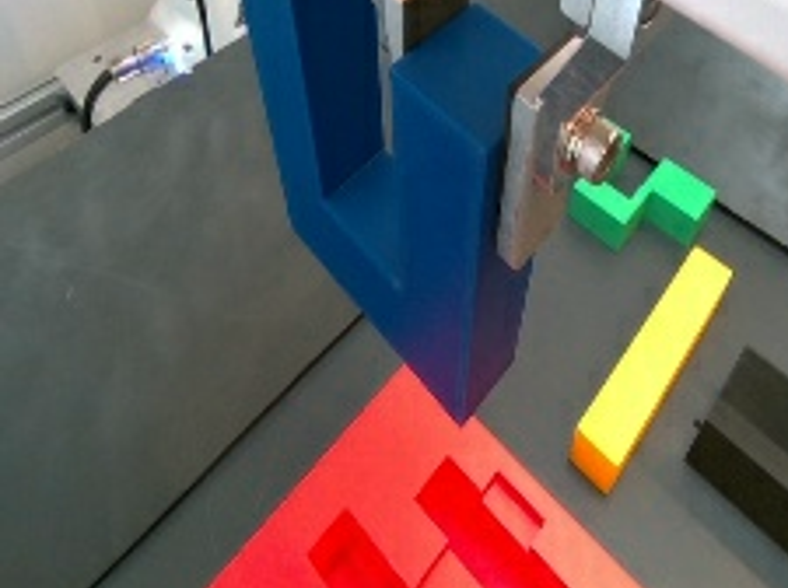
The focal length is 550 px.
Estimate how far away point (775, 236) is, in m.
0.558
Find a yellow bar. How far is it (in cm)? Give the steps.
Position in the image: (611, 428)
Opposite edges: (585, 473), (711, 258)
Apparent size = √((711 − 585)² + (473 − 258)²) = 249 px
Actual size ≈ 20.1 cm
Depth = focal length × actual size ÷ apparent size = 550 × 20.1 ÷ 249 = 44.4 cm
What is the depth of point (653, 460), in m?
0.443
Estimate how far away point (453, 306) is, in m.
0.164
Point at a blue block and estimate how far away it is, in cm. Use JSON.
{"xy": [408, 232], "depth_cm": 16.4}
